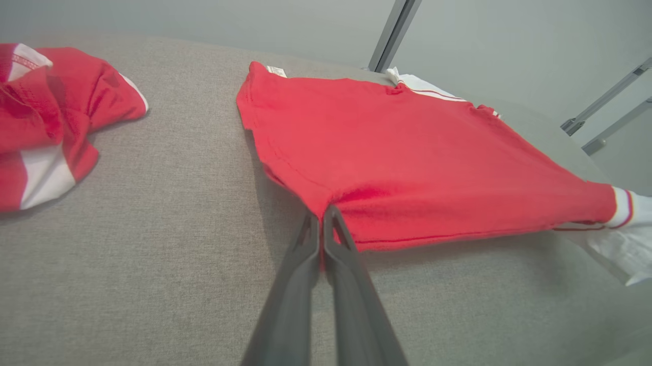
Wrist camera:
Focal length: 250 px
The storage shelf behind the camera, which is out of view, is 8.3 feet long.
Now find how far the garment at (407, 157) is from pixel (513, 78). Approx. 878 mm
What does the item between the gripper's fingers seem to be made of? It seems to be made of soft, flexible fabric.
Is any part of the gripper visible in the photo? Yes, the gripper's fingers are visible at the bottom of the photo.
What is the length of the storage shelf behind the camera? The storage shelf is 8.3 feet long.
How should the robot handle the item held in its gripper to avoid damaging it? It should lift the item slowly and keep a gentle grip so that the material is not stretched or torn.
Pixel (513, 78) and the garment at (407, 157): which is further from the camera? Pixel (513, 78)
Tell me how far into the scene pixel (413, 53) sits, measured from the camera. Approx. 733 mm
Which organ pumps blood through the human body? The heart
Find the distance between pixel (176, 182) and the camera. Approx. 219 mm
